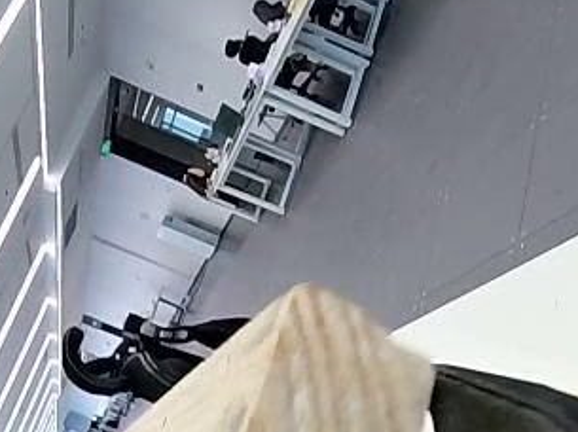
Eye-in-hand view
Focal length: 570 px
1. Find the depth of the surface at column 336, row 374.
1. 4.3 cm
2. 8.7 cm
2. 8.7 cm
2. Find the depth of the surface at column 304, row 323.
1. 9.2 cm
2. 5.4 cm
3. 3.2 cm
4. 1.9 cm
1. 9.2 cm
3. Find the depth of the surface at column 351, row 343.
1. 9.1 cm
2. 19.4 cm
1. 9.1 cm
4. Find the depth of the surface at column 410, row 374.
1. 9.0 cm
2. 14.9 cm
1. 9.0 cm
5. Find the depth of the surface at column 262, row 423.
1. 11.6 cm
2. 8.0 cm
2. 8.0 cm
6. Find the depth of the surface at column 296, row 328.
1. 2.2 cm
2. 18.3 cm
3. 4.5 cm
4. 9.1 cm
4. 9.1 cm
